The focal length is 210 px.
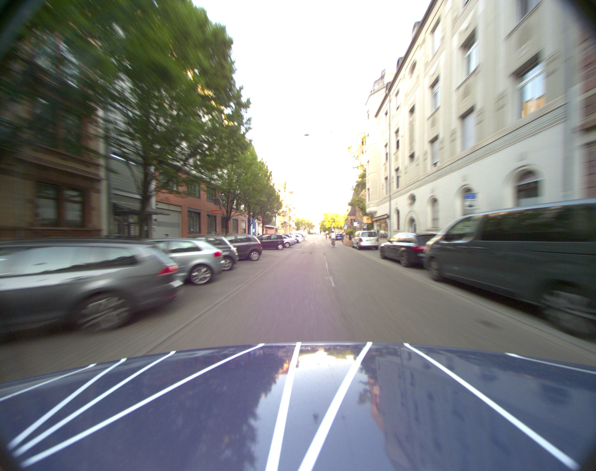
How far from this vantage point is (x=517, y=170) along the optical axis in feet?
25.5

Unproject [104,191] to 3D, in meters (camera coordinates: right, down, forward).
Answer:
(-11.51, -2.72, 12.37)

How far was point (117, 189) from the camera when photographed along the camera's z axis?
13.6 metres

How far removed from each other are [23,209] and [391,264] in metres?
16.5

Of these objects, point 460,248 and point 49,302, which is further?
point 460,248

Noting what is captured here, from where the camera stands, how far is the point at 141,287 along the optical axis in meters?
3.53

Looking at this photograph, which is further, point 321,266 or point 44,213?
point 44,213

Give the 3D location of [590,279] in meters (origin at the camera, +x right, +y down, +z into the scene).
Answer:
(3.64, 0.52, 2.62)

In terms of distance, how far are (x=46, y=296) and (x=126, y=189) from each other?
1450 centimetres

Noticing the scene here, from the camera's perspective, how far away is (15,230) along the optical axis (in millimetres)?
8593

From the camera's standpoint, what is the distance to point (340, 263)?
1102 centimetres

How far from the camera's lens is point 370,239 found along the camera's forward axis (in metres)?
17.1

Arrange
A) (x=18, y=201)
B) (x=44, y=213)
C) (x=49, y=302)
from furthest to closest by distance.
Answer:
(x=44, y=213)
(x=18, y=201)
(x=49, y=302)

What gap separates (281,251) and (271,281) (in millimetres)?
12620

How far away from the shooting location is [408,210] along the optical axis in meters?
17.2

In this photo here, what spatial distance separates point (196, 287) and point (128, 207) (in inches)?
458

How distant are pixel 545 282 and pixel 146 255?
6526 mm

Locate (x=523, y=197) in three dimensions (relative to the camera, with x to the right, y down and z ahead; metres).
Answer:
(8.93, -1.61, 8.32)

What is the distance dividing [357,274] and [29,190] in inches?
573

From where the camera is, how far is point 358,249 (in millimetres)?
17765

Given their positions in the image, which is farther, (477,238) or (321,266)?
(321,266)

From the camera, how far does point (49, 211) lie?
12.2m

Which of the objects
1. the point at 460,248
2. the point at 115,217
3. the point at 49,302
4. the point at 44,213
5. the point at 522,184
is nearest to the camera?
the point at 49,302
